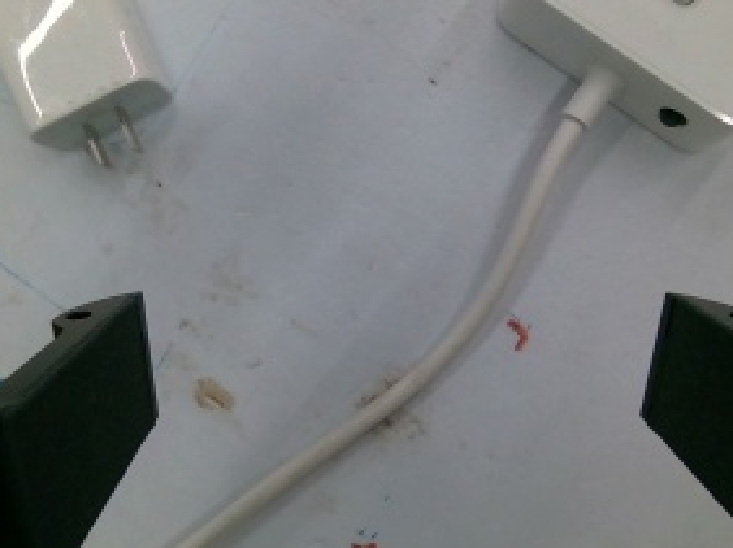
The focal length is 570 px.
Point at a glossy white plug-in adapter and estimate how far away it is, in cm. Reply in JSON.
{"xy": [74, 53], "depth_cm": 17.7}
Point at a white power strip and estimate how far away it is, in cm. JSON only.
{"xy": [710, 58], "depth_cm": 16.1}
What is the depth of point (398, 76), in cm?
19.7
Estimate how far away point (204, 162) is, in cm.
20.5
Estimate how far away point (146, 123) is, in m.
0.206
